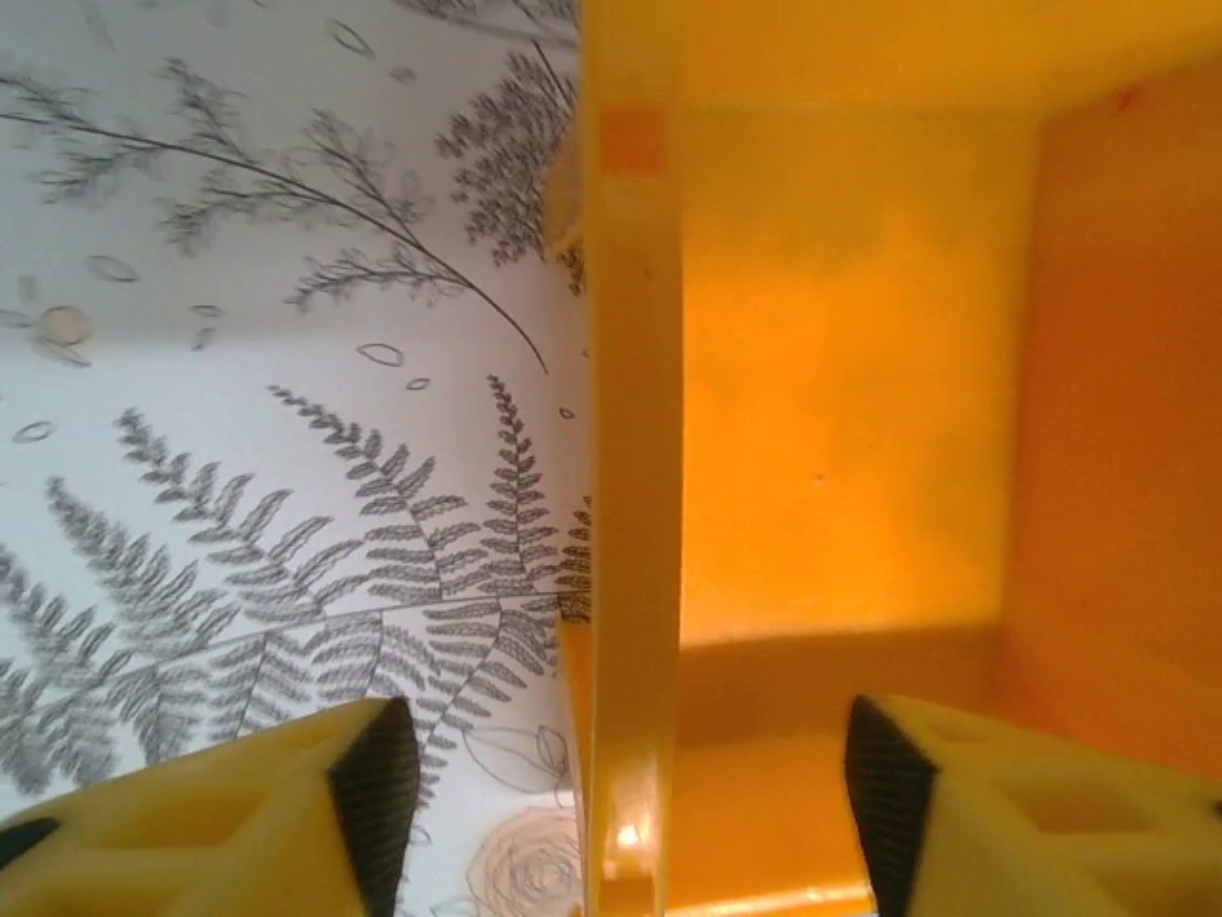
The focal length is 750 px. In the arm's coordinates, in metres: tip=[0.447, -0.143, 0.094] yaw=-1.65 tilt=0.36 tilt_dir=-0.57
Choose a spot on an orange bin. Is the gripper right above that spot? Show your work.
Orange bin: pixel (902, 243)
Going straight down, the gripper lands at: (631, 732)
Offset right in the image ≈ 0.074 m
Offset up in the image ≈ 0.071 m
Image right, in the arm's axes = (cos(yaw), sin(yaw)) = (cos(-1.65), sin(-1.65)) = (-0.079, -0.997)
Image up, in the arm's axes = (-sin(yaw), cos(yaw)) = (0.997, -0.079)
Move = offset right × image right + offset up × image up = 0.074 × (-0.079, -0.997) + 0.071 × (0.997, -0.079) = (0.065, -0.079) m
Goal = tip + move = (0.447, -0.143) + (0.065, -0.079) = (0.512, -0.222) m
Distance to move = √(0.065² + (-0.079)²) = 0.102 m
Lined up (within 0.02 m)? 0.102 ≥ 0.02, so no
